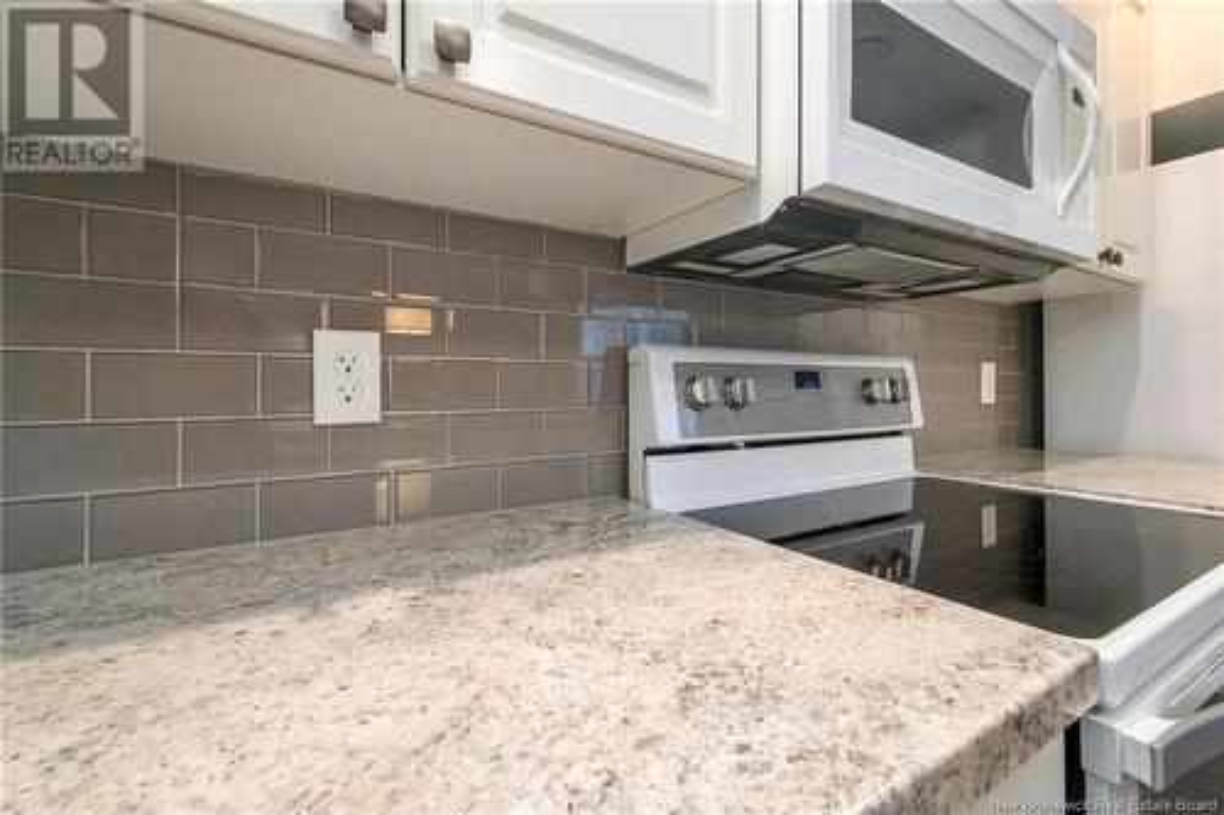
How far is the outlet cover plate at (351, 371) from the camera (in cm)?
77.3
